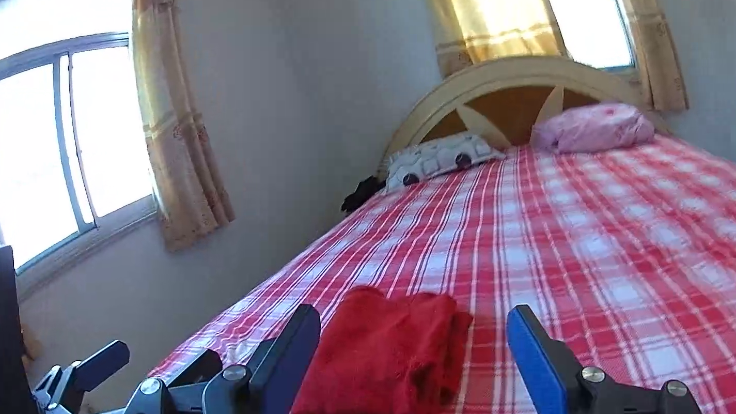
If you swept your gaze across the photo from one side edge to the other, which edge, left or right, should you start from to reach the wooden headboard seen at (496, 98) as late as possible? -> left
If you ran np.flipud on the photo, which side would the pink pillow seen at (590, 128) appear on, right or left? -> right
